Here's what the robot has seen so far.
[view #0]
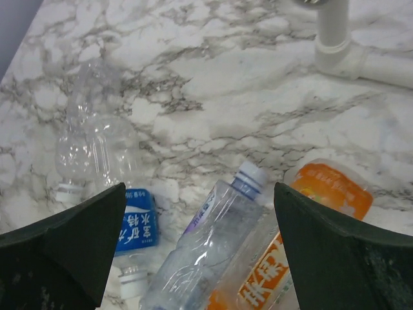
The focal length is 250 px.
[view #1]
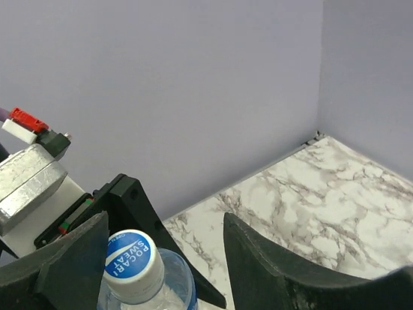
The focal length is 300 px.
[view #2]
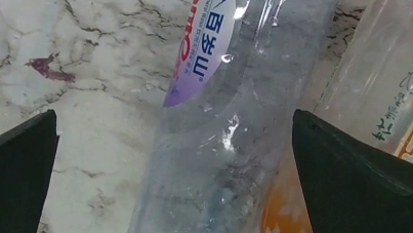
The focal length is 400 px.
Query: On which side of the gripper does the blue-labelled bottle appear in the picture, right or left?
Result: right
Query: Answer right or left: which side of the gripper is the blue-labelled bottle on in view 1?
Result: left
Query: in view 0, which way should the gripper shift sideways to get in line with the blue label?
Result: left
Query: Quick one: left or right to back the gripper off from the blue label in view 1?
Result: right
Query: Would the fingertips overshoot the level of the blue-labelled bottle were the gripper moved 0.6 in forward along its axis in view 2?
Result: no
